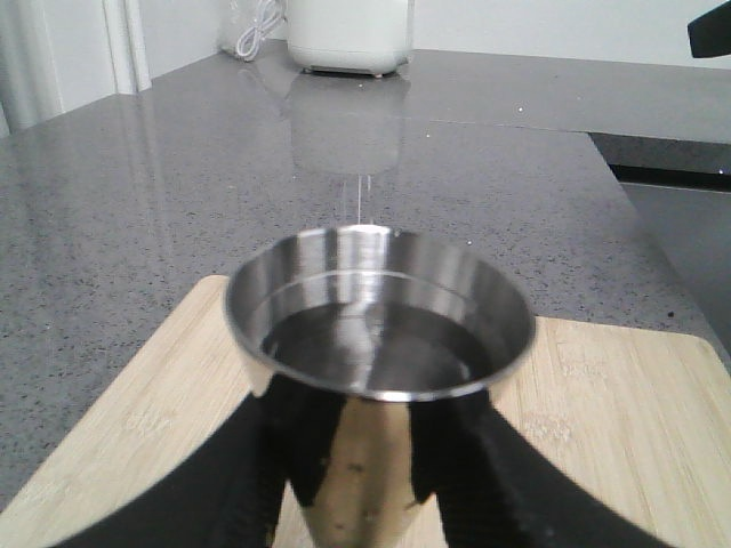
Comparing how far the spot at pixel [478, 40] and the spot at pixel [423, 171] are from the camera, the farther is the spot at pixel [478, 40].
Measured from the camera, the spot at pixel [595, 299] is 36 centimetres away.
The spot at pixel [501, 196] is at a depth of 50 centimetres.
When the spot at pixel [328, 466] and the spot at pixel [368, 361] are compared by distance to the camera, the closer is the spot at pixel [328, 466].
The estimated distance from the spot at pixel [501, 196] to the spot at pixel [249, 45] is 71 centimetres.
